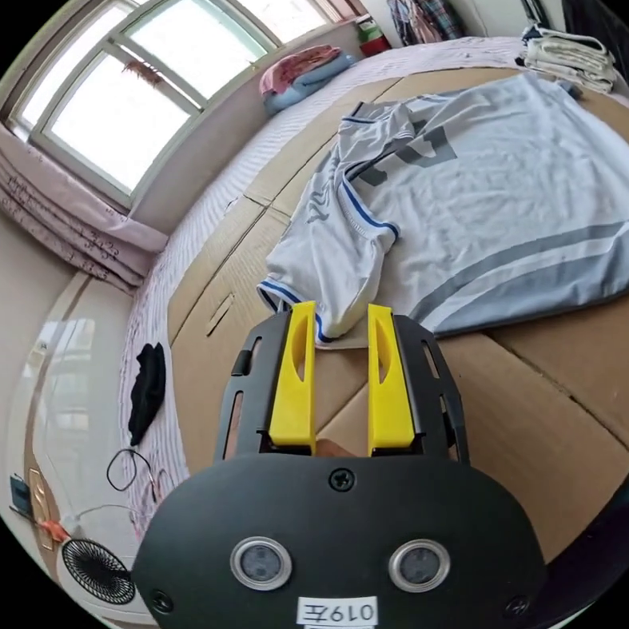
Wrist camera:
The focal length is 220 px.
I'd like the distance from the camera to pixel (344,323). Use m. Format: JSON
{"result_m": 0.356}
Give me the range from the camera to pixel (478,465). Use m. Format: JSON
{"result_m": 0.177}
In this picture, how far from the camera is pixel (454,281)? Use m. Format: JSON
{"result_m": 0.277}
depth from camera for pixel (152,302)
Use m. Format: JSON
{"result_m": 1.549}
